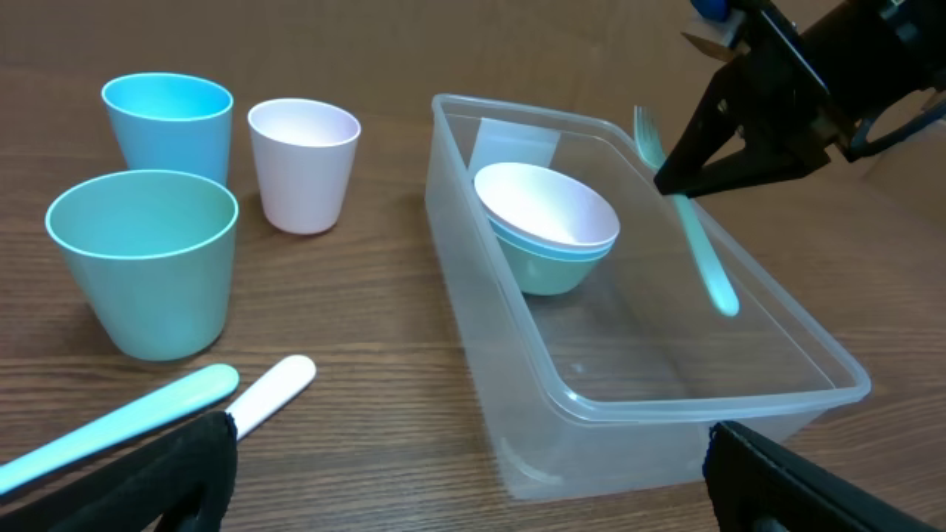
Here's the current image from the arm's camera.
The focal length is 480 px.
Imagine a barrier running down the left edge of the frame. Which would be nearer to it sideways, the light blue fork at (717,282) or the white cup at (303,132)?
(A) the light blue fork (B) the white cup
B
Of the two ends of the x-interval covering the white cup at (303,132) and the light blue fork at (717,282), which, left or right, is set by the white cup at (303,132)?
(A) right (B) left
B
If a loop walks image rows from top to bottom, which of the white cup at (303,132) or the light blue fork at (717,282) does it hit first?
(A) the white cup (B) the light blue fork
A
